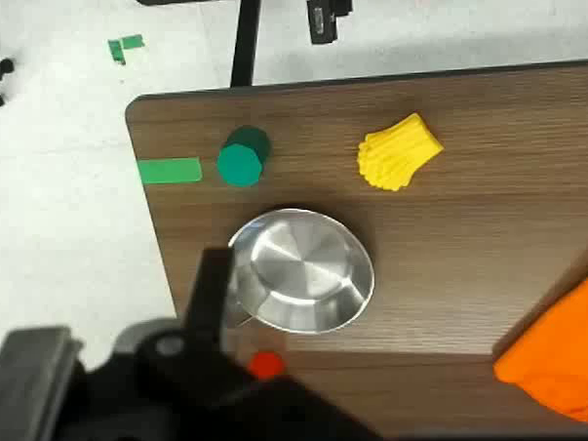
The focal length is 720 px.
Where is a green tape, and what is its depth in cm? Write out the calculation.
Pixel: (164, 172)
Edges: (140, 172), (201, 169)
Apparent size = sqrt((201 - 140)**2 + (172 - 169)**2) = 61 px
Actual size ~ 5.9 cm
Distance = focal length * actual size / apparent size = 720 * 5.9 / 61 = 69.6 cm
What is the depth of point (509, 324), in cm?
66.7
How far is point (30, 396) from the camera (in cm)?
10.0
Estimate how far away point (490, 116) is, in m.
0.575
